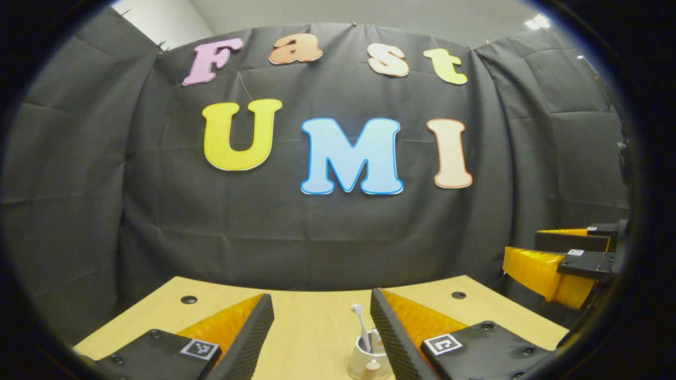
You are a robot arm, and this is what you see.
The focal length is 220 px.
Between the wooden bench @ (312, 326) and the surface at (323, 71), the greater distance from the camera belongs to the surface at (323, 71).
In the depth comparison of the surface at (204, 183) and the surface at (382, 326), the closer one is the surface at (382, 326).
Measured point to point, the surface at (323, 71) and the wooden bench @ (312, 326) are eighty-five centimetres apart.
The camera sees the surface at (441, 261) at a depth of sixty-eight centimetres.
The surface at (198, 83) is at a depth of fifty-seven centimetres.
